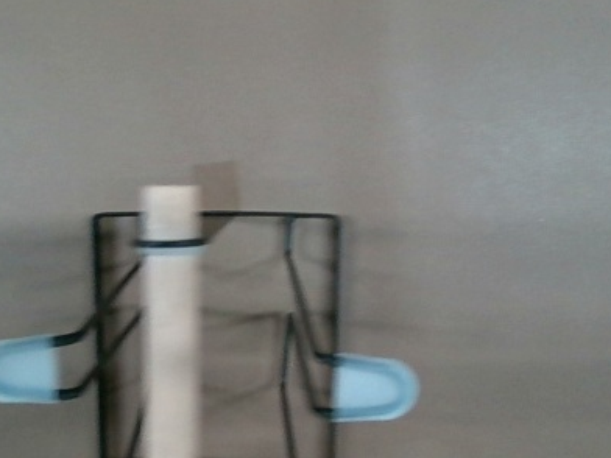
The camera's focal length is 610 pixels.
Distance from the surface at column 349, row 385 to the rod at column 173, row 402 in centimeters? 5.3 cm
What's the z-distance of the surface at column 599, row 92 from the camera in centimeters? 32.9 cm
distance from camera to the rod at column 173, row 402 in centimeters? 16.6 cm
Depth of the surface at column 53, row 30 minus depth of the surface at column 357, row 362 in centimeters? 12.5 cm
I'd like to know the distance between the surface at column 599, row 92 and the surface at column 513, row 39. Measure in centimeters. 5.3 cm
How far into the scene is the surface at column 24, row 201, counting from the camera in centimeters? 31.1 cm
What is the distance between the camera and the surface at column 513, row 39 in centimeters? 32.4 cm
